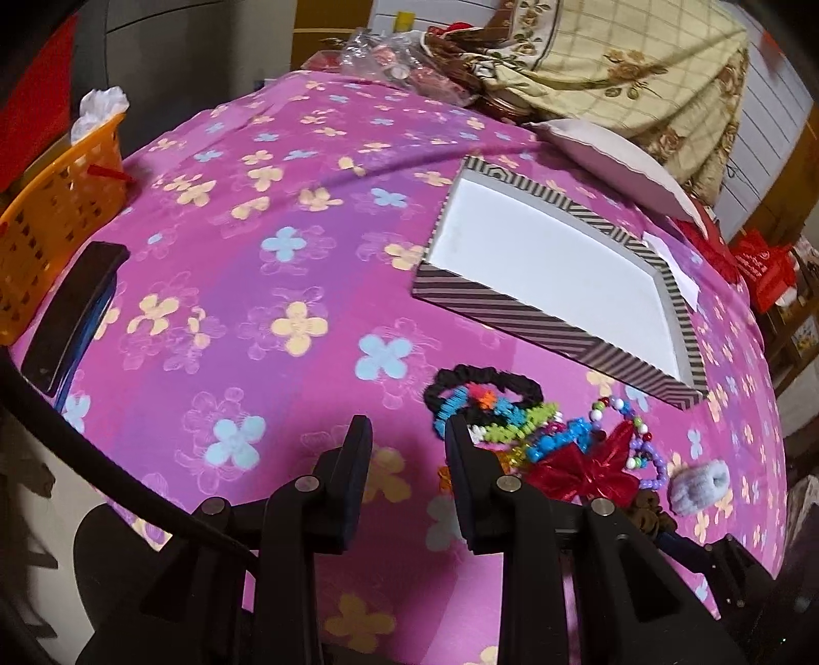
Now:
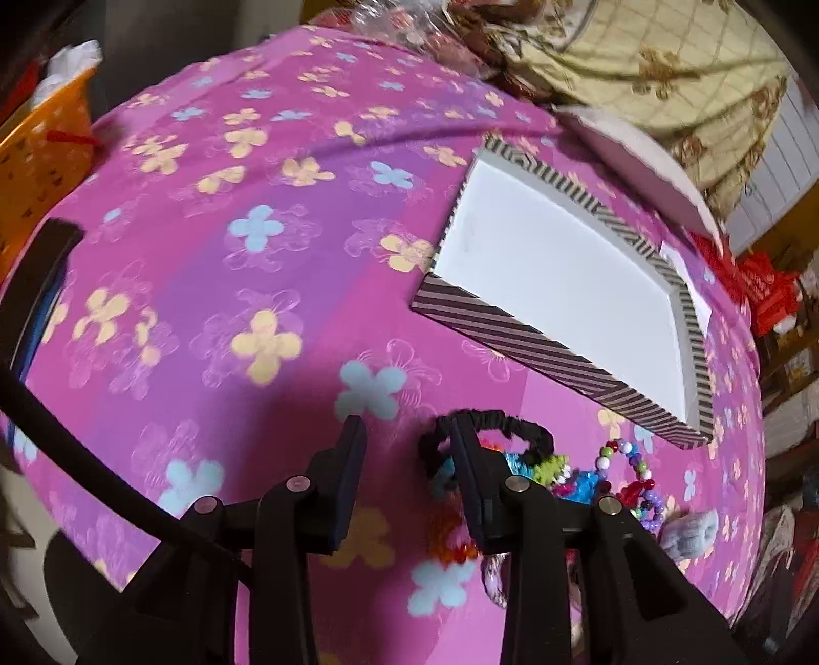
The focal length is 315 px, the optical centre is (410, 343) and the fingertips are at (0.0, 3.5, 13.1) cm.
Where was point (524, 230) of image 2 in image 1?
[505, 231]
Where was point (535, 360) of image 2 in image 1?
[521, 327]
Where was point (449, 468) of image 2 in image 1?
[450, 407]
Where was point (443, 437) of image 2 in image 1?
[444, 387]
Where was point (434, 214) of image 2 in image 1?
[426, 225]
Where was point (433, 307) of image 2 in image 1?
[429, 291]
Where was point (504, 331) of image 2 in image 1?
[492, 304]
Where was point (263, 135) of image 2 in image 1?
[279, 172]
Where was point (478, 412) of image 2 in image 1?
[473, 367]
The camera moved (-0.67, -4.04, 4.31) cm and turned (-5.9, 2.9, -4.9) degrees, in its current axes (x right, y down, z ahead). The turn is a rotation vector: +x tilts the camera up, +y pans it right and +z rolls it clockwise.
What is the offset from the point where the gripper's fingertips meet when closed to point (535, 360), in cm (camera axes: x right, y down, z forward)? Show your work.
In image 1: (521, 327)
Lens distortion: small
Without the rotation = (521, 327) rotated by (5.9, -2.9, 4.9) degrees = (507, 304)
Shift in y = 304 - 360 = -56 px
Pixels from centre = 304 - 343 = -39 px
Depth = (focal length * move down - pixels from centre * move ahead) / shift = (315 * (-4.04) - (-39) * 4.31) / (-56) = (-1272.6 - (-168.09)) / (-56) = -1104.51 / (-56) = 19.7 cm
Right of the camera ~ 8.2 cm
Down from the camera ~ 1.1 cm
From the fingertips = (right, down, depth) - fingertips = (8.2, 1.1, 19.7) - (0.0, 3.5, 13.1) = (8.2, -2.4, 6.6) cm
Would closing now pinch that exact spot? no
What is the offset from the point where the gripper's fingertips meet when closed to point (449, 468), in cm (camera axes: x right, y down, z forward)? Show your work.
In image 1: (450, 407)
Lens distortion: small
Without the rotation = (450, 407) rotated by (5.9, -2.9, 4.9) degrees = (429, 376)
Shift in y = 376 - 468 = -92 px
Pixels from centre = 376 - 343 = 33 px
Depth = (focal length * move down - pixels from centre * move ahead) / shift = (315 * (-4.04) - 33 * 4.31) / (-92) = (-1272.6 - 142.23) / (-92) = -1414.83 / (-92) = 15.4 cm
Right of the camera ~ 2.0 cm
Down from the camera ~ 6.5 cm
From the fingertips = (right, down, depth) - fingertips = (2.0, 6.5, 15.4) - (0.0, 3.5, 13.1) = (2.0, 3.0, 2.3) cm
Would closing now pinch that exact spot? no
